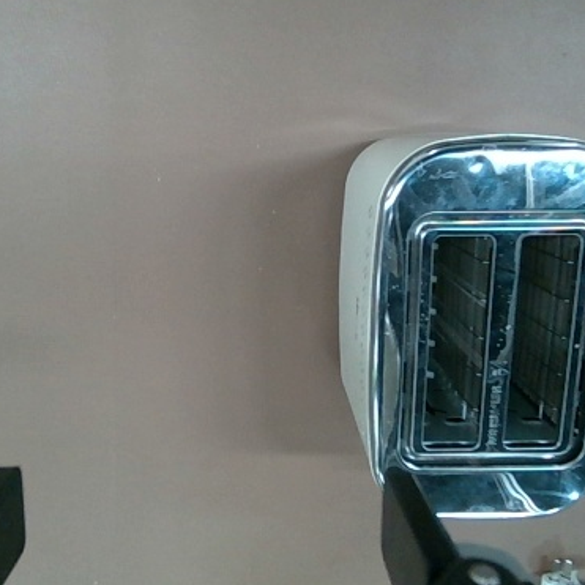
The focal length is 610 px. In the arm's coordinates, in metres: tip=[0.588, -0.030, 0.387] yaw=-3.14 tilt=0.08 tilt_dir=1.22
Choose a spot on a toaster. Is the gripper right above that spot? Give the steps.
Toaster: at (497, 316)
Spot straight below the gripper: (243, 247)
Offset right in the image ~ 0.159 m
Offset up in the image ~ -0.014 m
Image right, in the arm's axes = (cos(yaw), sin(yaw)) = (cos(-3.14), sin(-3.14)) = (-1.000, -0.002)
Image up, in the arm's axes = (-sin(yaw), cos(yaw)) = (0.002, -1.000)
Move = offset right * image right + offset up * image up = 0.159 * (-1.000, -0.002) + (-0.014) * (0.002, -1.000) = (-0.159, 0.014) m
New position = tip + move = (0.588, -0.030) + (-0.159, 0.014) = (0.429, -0.016) m
Distance to move = sqrt((-0.159)**2 + 0.014**2) = 0.160 m
Lined up (within 0.02 m)? 0.160 >= 0.02, so no
